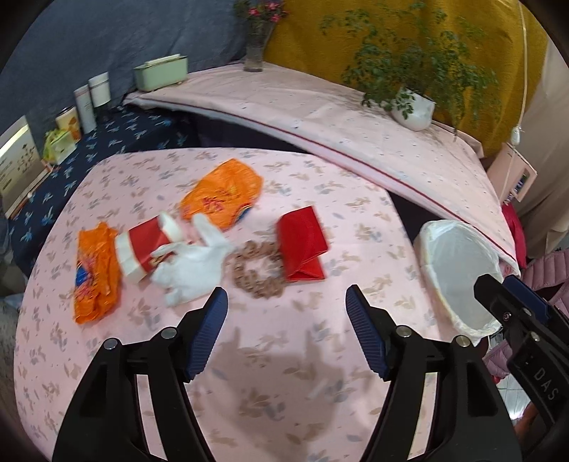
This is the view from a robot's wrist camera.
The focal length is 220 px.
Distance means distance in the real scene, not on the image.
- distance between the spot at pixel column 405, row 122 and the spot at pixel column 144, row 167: 78 centimetres
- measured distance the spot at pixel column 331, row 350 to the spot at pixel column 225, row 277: 15 centimetres
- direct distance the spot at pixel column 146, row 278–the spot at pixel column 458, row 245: 59 centimetres
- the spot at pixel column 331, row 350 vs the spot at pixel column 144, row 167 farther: The spot at pixel column 144, row 167
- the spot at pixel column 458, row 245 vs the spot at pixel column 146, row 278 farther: The spot at pixel column 458, row 245
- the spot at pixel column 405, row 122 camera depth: 61 centimetres
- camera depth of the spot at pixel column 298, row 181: 38 centimetres
